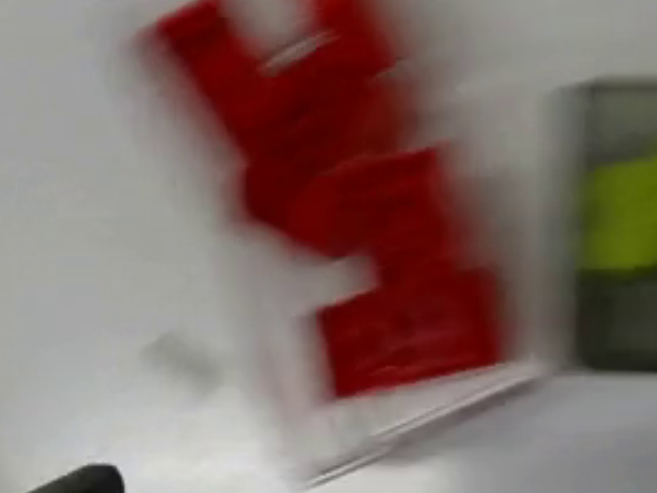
Query: Give me the range from the camera to the spot at (327, 479). Measure in millimeters. A rough figure will do.
Result: 324mm.
Query: distance from camera to the spot at (615, 78)? Measure in millimeters. A rough figure will do.
Result: 324mm.
Query: Which has the larger distance to the camera, the spot at (372, 397) or the spot at (53, 73)?
Result: The spot at (53, 73).
Query: I want to know how far the spot at (158, 103) is from the spot at (615, 78). Measure in millimeters. A rough figure will do.
Result: 160mm.
Query: Tell me how far into the scene the spot at (16, 250) sits, measured from the camera. Measure in millimeters. A rough figure will do.
Result: 368mm.
